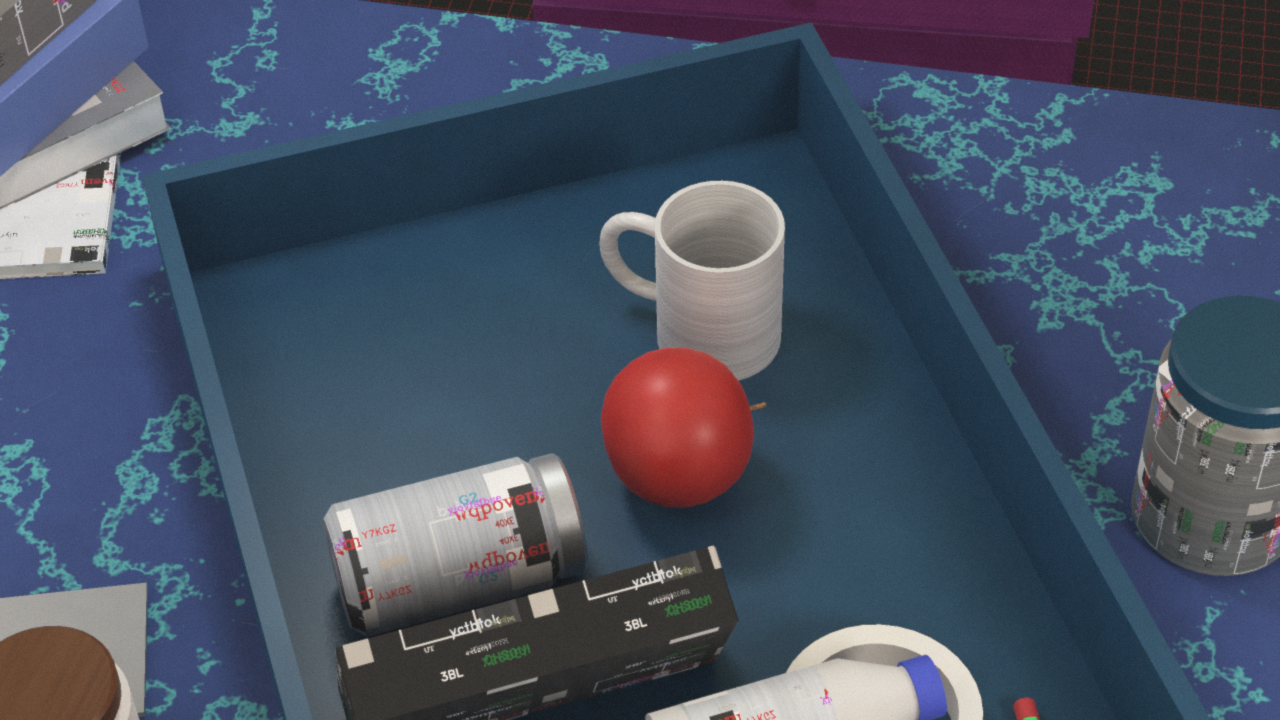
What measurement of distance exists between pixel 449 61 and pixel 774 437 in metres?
0.371

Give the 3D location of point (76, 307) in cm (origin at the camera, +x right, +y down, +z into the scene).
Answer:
(-32.4, -3.0, 139.7)

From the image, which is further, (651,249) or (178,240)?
(651,249)

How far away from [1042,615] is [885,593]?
0.080 meters

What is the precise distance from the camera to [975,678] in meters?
1.210

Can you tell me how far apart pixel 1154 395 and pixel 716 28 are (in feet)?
3.632

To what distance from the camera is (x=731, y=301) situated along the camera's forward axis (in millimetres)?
1297

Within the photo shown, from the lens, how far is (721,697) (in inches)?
44.20

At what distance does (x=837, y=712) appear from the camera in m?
1.114

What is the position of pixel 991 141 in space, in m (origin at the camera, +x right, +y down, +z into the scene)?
(0.213, -0.133, 1.475)

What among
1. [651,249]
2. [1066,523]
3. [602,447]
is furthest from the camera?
[651,249]

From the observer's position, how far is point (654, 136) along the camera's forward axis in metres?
1.448

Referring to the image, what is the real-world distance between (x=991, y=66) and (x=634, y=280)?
96.8 cm

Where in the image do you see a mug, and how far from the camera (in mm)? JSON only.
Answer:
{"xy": [705, 296], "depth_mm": 1295}

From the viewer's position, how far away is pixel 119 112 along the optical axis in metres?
1.448

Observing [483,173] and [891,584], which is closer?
[891,584]

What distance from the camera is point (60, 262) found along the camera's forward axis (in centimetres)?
140.7

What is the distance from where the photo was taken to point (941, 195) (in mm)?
1444

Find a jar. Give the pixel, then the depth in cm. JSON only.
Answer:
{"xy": [455, 543], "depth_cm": 119.6}
